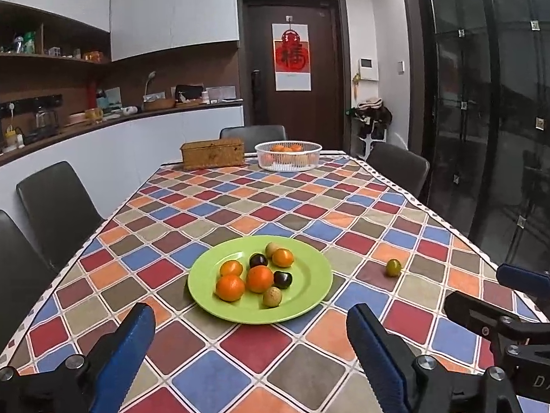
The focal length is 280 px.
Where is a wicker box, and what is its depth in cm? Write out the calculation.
Location: (225, 151)
Endpoints: (182, 156), (243, 151)
Apparent span = sqrt((243 - 182)^2 + (156 - 151)^2) = 61 px
Actual span ≈ 24.9 cm
Distance from the camera = focal length * actual span / apparent span = 280 * 24.9 / 61 = 114.3 cm
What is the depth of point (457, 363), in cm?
24.1
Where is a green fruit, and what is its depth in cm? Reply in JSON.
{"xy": [394, 268], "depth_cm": 40.8}
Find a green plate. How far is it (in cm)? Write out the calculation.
Location: (312, 274)
Endpoints: (188, 279), (332, 279)
Apparent span = 332 - 188 = 144 px
Actual span ≈ 21.7 cm
Distance from the camera = focal length * actual span / apparent span = 280 * 21.7 / 144 = 42.2 cm
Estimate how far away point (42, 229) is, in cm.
83.5
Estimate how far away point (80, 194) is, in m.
1.081
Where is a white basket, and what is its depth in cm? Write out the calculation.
Location: (275, 161)
Endpoints: (257, 156), (319, 156)
Apparent span = 319 - 257 = 62 px
Actual span ≈ 23.1 cm
Distance from the camera = focal length * actual span / apparent span = 280 * 23.1 / 62 = 104.3 cm
